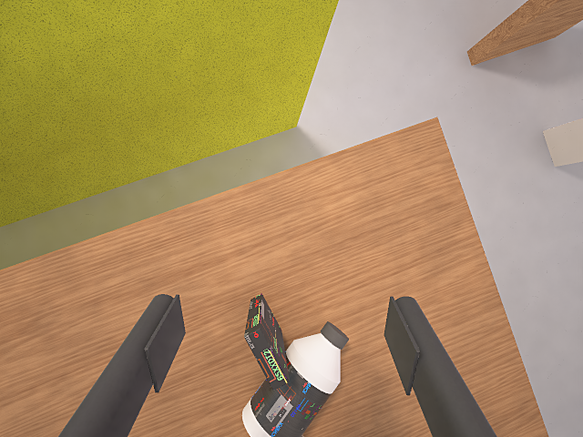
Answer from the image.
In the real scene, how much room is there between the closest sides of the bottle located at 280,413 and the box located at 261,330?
0.011 m.
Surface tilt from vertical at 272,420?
67°.
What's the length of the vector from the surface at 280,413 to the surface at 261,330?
0.117 m.
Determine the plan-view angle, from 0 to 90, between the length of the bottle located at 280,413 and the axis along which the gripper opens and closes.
53°.
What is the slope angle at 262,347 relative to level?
1°.
